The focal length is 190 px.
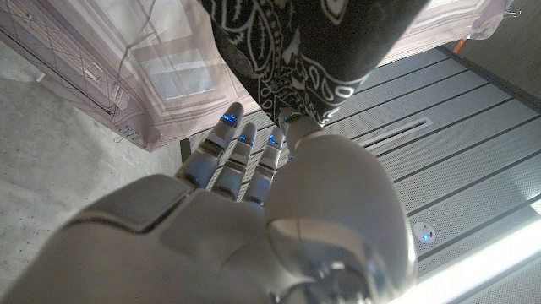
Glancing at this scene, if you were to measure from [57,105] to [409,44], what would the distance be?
122.8cm

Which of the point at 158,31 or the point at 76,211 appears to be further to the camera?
the point at 76,211

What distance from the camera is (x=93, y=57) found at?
1.583ft

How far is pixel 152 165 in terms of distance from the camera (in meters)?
1.04

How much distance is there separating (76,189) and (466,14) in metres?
1.40

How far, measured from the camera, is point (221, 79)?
56.3 centimetres

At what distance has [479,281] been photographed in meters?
0.97

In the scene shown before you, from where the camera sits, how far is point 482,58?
166.5 cm

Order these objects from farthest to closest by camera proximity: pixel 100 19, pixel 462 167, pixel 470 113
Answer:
pixel 470 113 → pixel 462 167 → pixel 100 19

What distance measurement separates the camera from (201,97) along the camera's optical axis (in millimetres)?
596

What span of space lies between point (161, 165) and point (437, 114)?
6.686ft

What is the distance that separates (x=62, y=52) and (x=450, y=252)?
5.744 feet

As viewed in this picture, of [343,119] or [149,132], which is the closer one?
[149,132]

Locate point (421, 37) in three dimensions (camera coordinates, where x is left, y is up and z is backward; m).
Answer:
(-0.551, 0.418, -0.702)

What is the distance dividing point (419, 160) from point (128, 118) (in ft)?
5.46

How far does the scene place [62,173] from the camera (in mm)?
537

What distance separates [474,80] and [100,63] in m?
2.50

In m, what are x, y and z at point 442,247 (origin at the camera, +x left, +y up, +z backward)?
(-0.947, -0.463, -1.055)

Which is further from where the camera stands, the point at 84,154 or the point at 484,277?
the point at 484,277

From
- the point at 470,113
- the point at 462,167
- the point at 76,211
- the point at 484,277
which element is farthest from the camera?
the point at 470,113

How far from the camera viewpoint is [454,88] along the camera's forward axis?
63.12 inches

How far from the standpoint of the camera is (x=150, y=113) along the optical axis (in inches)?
24.88

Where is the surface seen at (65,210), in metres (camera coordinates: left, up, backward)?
(0.568, -0.131, -0.512)
